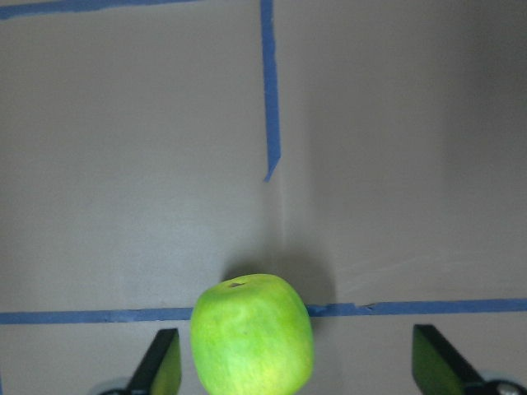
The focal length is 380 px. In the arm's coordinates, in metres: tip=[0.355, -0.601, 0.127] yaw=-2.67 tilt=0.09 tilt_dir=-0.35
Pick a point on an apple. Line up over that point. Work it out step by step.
Apple: at (251, 333)
Where the gripper would land: (293, 269)
Offset right in the image ≈ -0.027 m
Offset up in the image ≈ -0.028 m
Image right, in the arm's axes = (cos(yaw), sin(yaw)) = (cos(-2.67), sin(-2.67)) = (-0.891, -0.454)
Image up, in the arm's axes = (-sin(yaw), cos(yaw)) = (0.454, -0.891)
Move = offset right · image right + offset up · image up = -0.027 · (-0.891, -0.454) + (-0.028) · (0.454, -0.891) = (0.011, 0.037) m
Target = tip + move = (0.355, -0.601) + (0.011, 0.037) = (0.366, -0.564) m
Distance to move = √(0.011² + 0.037²) = 0.039 m
Lined up to begin with (within 0.02 m)? 0.039 ≥ 0.02, so no
